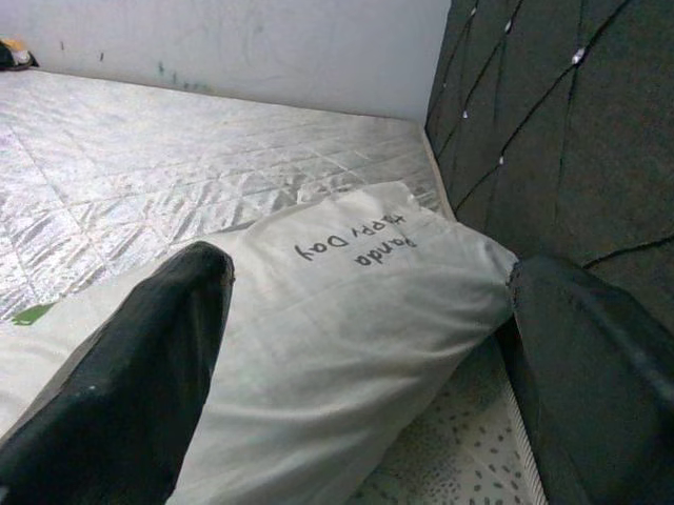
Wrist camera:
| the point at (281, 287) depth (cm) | 40 |
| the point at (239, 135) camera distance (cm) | 111 |
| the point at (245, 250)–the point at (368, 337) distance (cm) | 16 |
